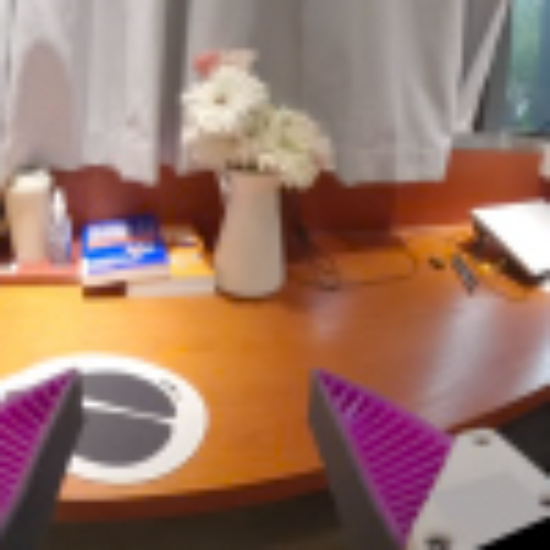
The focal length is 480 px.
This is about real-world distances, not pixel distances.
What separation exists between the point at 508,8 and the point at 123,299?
1.101 meters

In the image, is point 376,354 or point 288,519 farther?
point 288,519

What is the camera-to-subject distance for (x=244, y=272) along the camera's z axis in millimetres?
805

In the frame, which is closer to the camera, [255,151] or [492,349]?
[255,151]

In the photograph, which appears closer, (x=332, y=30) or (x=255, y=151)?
(x=255, y=151)

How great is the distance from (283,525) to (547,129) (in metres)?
1.411

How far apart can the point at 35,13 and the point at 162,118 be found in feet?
0.910

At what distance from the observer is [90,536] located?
45.48 inches

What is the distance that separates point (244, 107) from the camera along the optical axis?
62.9 centimetres

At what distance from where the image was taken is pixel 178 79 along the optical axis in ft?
2.464

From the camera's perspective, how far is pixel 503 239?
0.981m

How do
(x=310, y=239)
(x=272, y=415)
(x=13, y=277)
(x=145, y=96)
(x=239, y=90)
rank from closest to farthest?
(x=272, y=415)
(x=239, y=90)
(x=145, y=96)
(x=13, y=277)
(x=310, y=239)

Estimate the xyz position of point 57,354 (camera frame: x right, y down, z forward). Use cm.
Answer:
(-29.3, 11.9, 61.5)

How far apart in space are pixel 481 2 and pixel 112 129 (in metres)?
0.881

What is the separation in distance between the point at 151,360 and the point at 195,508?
23.5 centimetres

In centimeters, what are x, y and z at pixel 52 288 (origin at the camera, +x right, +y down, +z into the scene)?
(-37.5, 3.3, 76.2)

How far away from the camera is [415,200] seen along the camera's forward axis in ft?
3.744

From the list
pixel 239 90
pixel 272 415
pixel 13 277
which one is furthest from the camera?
pixel 13 277

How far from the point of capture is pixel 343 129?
2.812 ft

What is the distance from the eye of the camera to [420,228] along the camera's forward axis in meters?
1.180

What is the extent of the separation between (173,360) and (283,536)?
923 mm

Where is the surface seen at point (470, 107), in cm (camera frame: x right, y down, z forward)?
(48.6, -37.6, 104.4)

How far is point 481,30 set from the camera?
95.7cm
